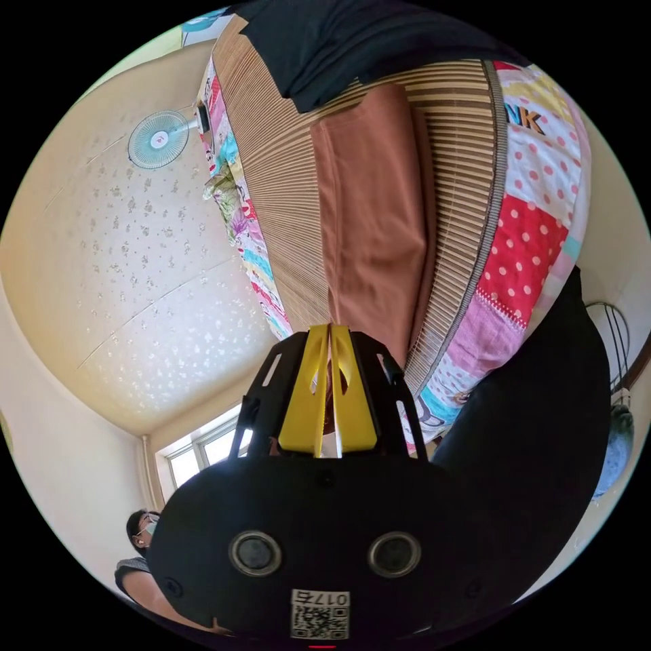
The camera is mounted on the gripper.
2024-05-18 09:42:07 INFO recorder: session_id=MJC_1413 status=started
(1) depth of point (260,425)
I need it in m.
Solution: 0.063
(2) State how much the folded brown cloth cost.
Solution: Can't tell from a photo.
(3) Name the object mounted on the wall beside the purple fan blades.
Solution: The fan's blades aren't purple; they look teal.
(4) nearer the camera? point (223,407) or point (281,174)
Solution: point (281,174)
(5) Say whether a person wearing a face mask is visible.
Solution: Yes, at the lower left.
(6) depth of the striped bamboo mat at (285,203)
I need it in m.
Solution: 0.383
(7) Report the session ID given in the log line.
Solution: MJC_1413
